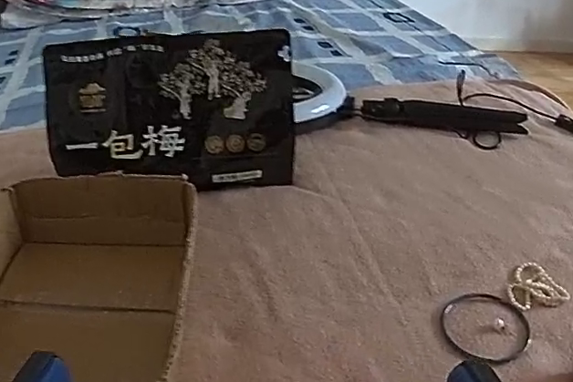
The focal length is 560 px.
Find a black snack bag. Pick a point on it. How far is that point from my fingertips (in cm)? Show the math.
Where the fingertips would meet: at (251, 358), depth ≈ 13.1 cm
Black snack bag: at (192, 104), depth ≈ 51.8 cm
Ahead = object depth - fingertip depth = 51.8 - 13.1 = 38.7 cm
Right of the fingertips ≈ -5.6 cm
Down from the fingertips ≈ -13.5 cm
Distance = √(ahead² + right² + down²) = √(38.7² + (-5.6)² + (-13.5)²) = 41.4 cm
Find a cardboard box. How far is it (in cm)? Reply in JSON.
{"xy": [75, 268], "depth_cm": 44.0}
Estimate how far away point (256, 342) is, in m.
0.382
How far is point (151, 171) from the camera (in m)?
0.528
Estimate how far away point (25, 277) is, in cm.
42.9
